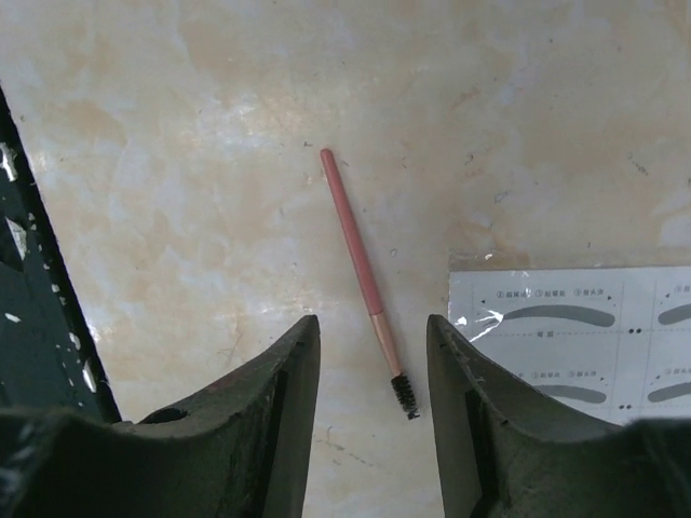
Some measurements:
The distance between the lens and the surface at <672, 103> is 0.158 m.
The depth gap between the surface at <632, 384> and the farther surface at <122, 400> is 0.028 m.
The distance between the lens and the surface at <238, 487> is 0.062 m.
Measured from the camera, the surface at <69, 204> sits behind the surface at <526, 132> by 0.026 m.
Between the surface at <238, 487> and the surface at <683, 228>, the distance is 0.185 m.
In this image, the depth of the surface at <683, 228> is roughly 0.169 m.
